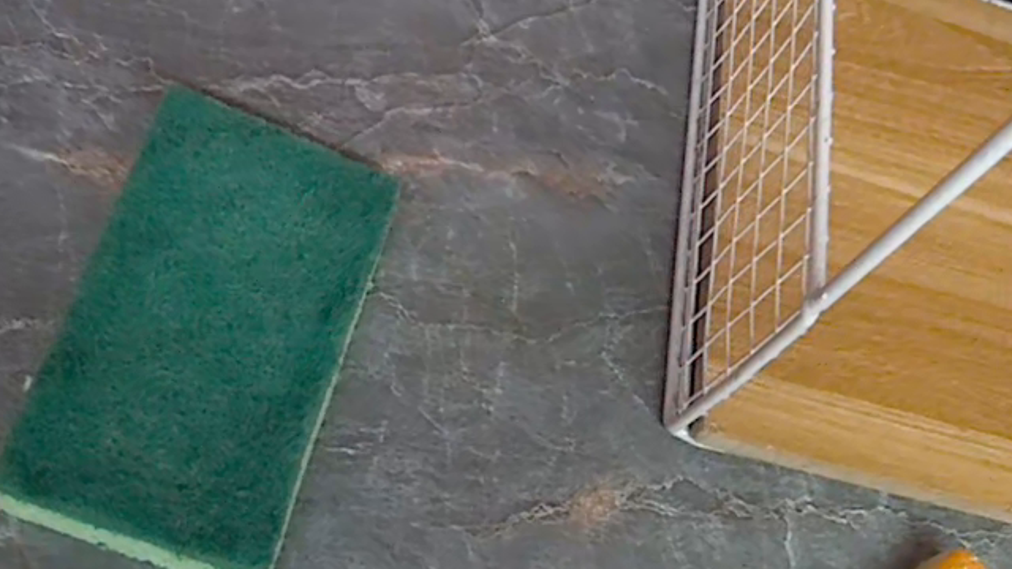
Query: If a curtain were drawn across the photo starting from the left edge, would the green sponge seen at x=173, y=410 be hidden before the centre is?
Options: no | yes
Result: yes
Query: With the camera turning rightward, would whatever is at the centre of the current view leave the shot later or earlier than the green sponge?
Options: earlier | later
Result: later
